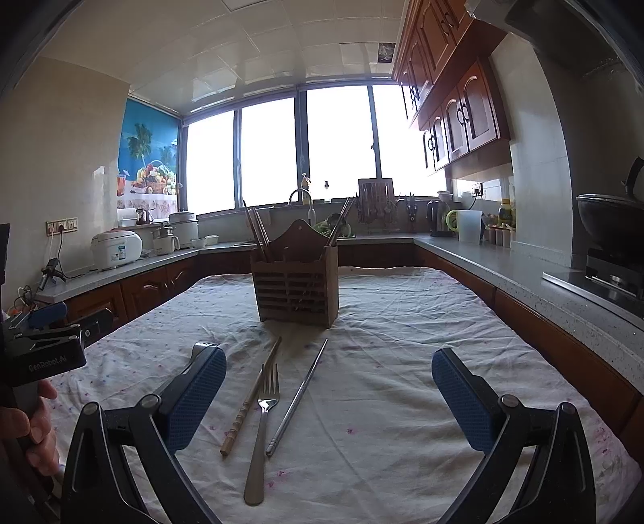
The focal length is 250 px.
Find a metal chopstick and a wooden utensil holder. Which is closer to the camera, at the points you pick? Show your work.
Metal chopstick: pixel (271, 446), depth: about 17.1 cm
Wooden utensil holder: pixel (298, 290), depth: about 42.3 cm
Comparison: 17.1 < 42.3
Closer to the camera: metal chopstick
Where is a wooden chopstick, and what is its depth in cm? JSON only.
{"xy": [226, 446], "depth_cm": 16.5}
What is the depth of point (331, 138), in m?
2.00
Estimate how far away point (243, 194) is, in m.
2.22
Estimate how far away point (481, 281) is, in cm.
56.3
